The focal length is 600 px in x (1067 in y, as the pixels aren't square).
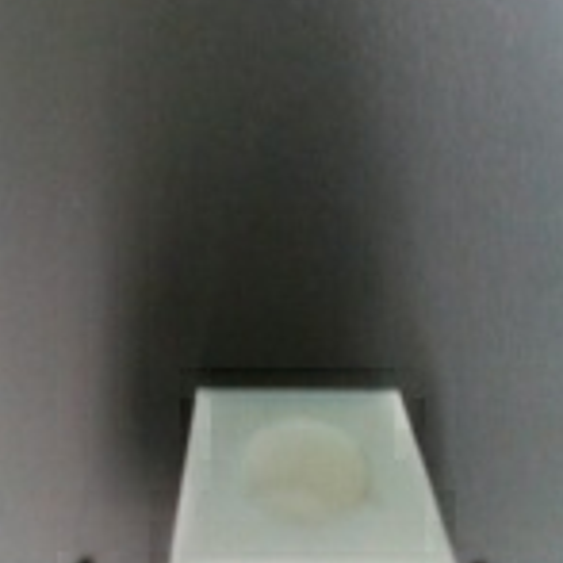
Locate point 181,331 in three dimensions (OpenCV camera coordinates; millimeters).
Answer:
(-15, 4, 90)

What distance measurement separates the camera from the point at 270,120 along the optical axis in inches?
3.39

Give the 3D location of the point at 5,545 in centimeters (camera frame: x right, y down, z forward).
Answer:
(-4.4, 2.4, 9.5)

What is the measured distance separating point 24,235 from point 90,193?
0.011 metres

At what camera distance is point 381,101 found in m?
0.086

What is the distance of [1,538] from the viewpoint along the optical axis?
0.311ft

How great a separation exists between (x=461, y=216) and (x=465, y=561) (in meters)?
0.031

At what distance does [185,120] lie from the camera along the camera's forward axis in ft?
0.282

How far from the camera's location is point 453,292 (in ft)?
0.296

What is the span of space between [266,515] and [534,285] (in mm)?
46

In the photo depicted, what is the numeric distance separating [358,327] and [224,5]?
0.107 ft

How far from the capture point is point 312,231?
8.9cm

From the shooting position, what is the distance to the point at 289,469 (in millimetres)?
72

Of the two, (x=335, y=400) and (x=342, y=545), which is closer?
(x=342, y=545)

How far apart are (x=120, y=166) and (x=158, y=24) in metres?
0.013

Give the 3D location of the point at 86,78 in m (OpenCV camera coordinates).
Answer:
(-0.028, -0.016, 0.085)

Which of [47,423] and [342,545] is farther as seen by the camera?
[47,423]

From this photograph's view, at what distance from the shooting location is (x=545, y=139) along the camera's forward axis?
0.286 ft

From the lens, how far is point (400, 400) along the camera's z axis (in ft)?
0.295

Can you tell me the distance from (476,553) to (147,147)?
6.2 cm
